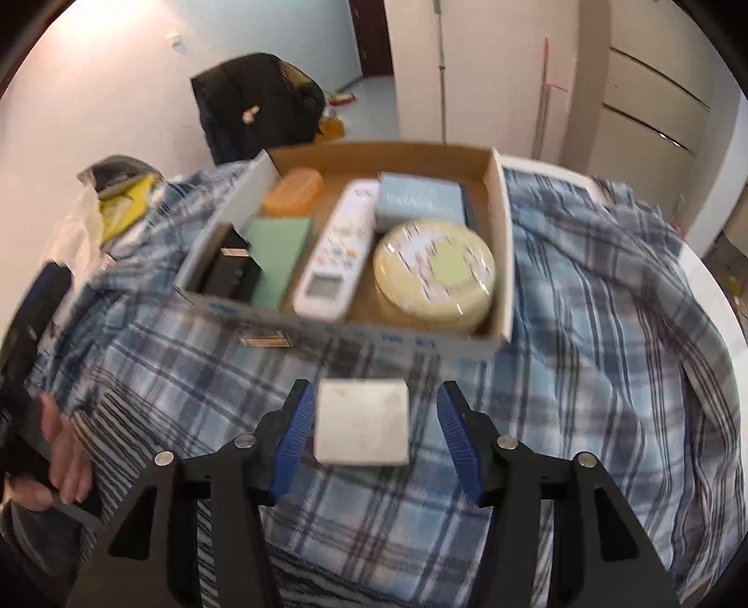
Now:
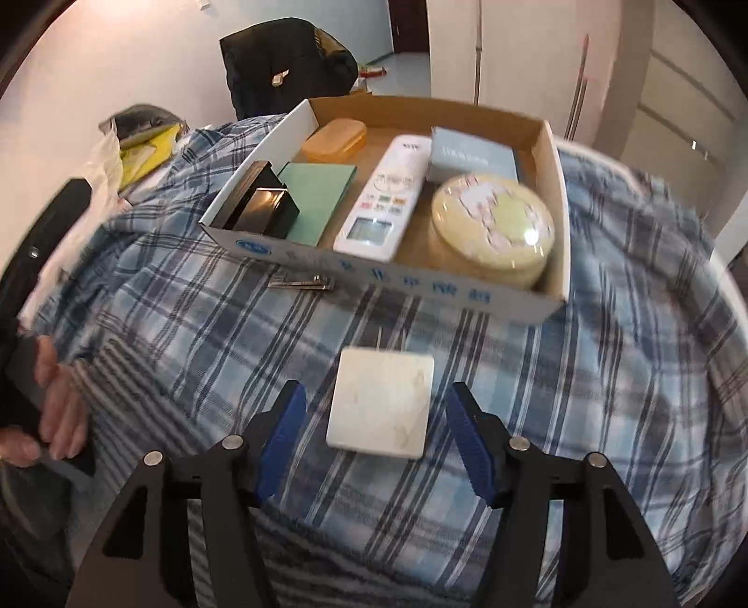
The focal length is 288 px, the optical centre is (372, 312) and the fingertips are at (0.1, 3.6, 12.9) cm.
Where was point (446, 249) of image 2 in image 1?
[389, 304]
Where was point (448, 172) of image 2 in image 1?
[394, 220]
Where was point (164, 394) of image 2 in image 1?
[158, 443]
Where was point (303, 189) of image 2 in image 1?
[264, 247]
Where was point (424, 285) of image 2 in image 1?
[374, 337]
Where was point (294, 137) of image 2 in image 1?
[255, 192]
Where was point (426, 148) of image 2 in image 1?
[375, 194]
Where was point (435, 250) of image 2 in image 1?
[382, 304]
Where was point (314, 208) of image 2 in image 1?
[275, 266]
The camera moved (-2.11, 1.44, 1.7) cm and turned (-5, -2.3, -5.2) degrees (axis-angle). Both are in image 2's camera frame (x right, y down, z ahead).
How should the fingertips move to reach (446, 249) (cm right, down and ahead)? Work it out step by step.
Same point in image 1: (389, 304)
Lens distortion: too large to triangulate
Estimated depth ≈ 13.8 cm
Right of the camera ≈ 3.7 cm
Down from the camera ≈ -3.1 cm
Offset = (right, down, depth) - fingertips = (3.7, -3.1, 13.8) - (0.1, 3.6, 12.9) = (3.6, -6.7, 0.9) cm
Between the fingers? no
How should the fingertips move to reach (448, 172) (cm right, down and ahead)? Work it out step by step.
Same point in image 1: (394, 220)
Lens distortion: too large to triangulate
Estimated depth ≈ 17.0 cm
Right of the camera ≈ 5.0 cm
Down from the camera ≈ -9.2 cm
Offset = (right, down, depth) - fingertips = (5.0, -9.2, 17.0) - (0.1, 3.6, 12.9) = (4.9, -12.8, 4.1) cm
Between the fingers? no
